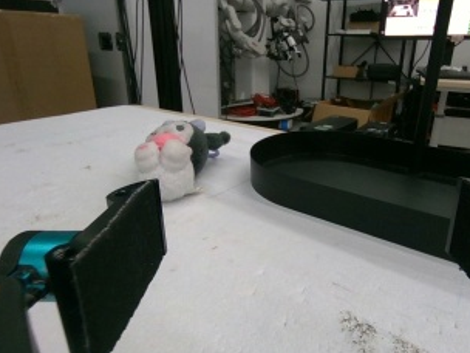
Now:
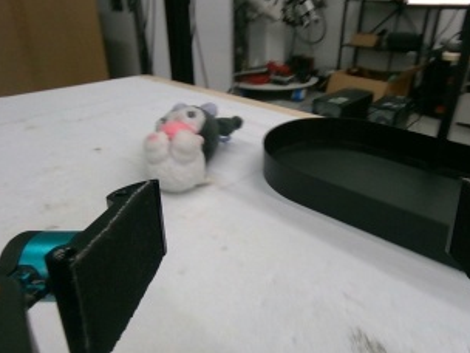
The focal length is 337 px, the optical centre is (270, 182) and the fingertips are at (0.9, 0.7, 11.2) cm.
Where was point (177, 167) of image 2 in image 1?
[167, 175]
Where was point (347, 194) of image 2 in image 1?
[332, 193]
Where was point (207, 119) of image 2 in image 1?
[196, 133]
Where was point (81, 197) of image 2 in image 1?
[71, 208]
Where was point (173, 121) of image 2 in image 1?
[163, 133]
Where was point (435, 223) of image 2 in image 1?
[422, 217]
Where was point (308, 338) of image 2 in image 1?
[299, 322]
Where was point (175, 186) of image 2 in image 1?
[165, 194]
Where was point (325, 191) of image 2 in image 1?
[312, 192]
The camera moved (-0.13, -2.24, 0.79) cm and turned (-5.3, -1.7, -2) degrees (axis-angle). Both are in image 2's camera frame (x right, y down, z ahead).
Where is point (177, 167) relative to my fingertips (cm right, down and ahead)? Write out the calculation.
Same point in image 1: (167, 175)
Lens distortion: small
Without the rotation = (167, 175) rotated by (5.3, 1.7, 2) degrees = (178, 140)
Parallax in y = 140 - 167 = -27 px
Pixels from centre = 140 - 182 = -42 px
Depth = (focal length · move down - pixels from centre · move ahead) / parallax = (337 · (-2.24) - (-42) · 0.79) / (-27) = (-754.88 - (-33.18)) / (-27) = -721.7 / (-27) = 26.7 cm
Right of the camera = (x - centre x) · depth / focal length = (177 - 270) · 26.7 / 337 = -7.4 cm
Down from the camera = (y - centre y) · depth / focal length = (167 - 182) · 26.7 / 337 = -1.2 cm
From the fingertips = (right, down, depth) - fingertips = (-7.4, -1.2, 26.7) - (0.9, 0.7, 11.2) = (-8.3, -1.9, 15.5) cm
Between the fingers? no
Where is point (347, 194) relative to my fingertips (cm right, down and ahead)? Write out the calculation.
Same point in image 1: (332, 193)
Lens distortion: small
Without the rotation = (332, 193) rotated by (5.3, 1.7, 2) degrees = (343, 164)
Parallax in y = 164 - 194 = -30 px
Pixels from centre = 164 - 182 = -18 px
Depth = (focal length · move down - pixels from centre · move ahead) / parallax = (337 · (-2.24) - (-18) · 0.79) / (-30) = (-754.88 - (-14.22)) / (-30) = -740.66 / (-30) = 24.7 cm
Right of the camera = (x - centre x) · depth / focal length = (347 - 270) · 24.7 / 337 = 5.6 cm
Down from the camera = (y - centre y) · depth / focal length = (194 - 182) · 24.7 / 337 = 0.9 cm
From the fingertips = (right, down, depth) - fingertips = (5.6, 0.9, 24.7) - (0.9, 0.7, 11.2) = (4.7, 0.2, 13.5) cm
Between the fingers? no
